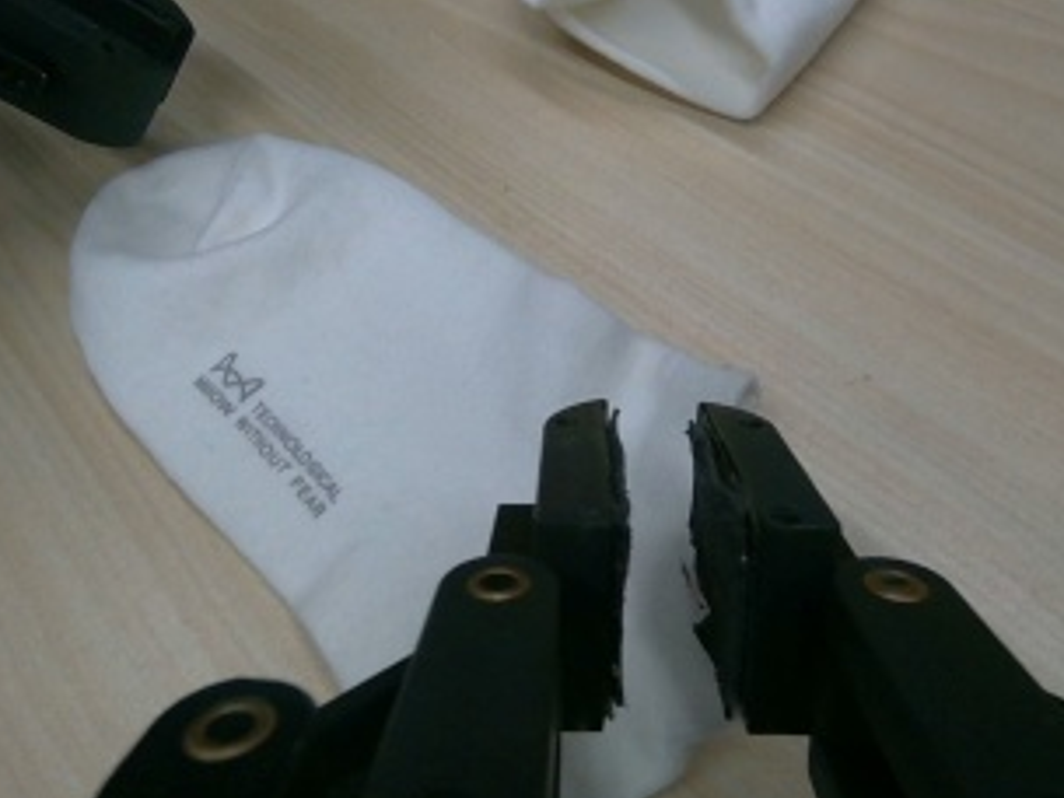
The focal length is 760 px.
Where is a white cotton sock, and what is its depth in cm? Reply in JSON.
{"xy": [337, 355], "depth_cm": 15.9}
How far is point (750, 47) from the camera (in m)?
0.171
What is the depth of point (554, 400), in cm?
15.0
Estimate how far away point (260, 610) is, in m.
0.139
